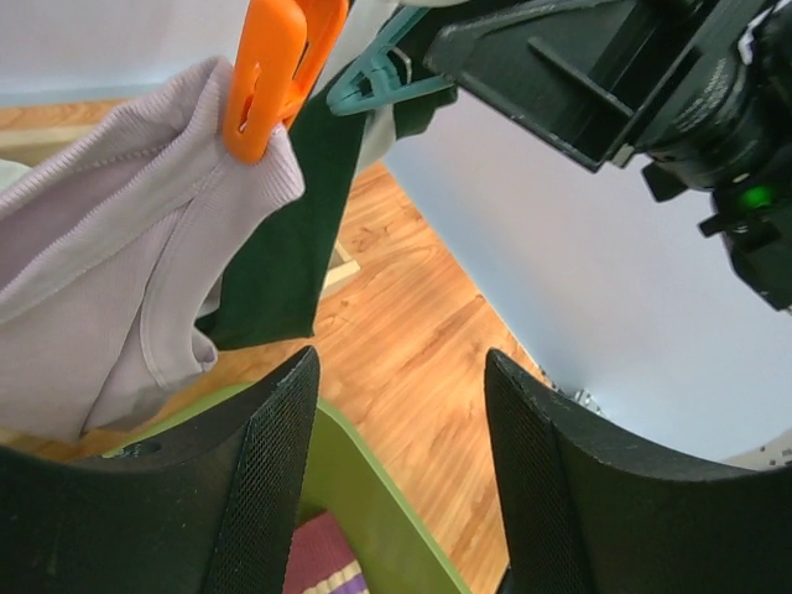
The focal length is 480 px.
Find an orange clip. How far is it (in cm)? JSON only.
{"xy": [290, 36], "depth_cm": 11.8}
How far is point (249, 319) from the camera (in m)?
0.363
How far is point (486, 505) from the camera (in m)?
0.590
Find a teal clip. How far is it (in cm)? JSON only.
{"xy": [378, 81], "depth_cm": 16.8}
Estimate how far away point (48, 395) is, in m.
0.242
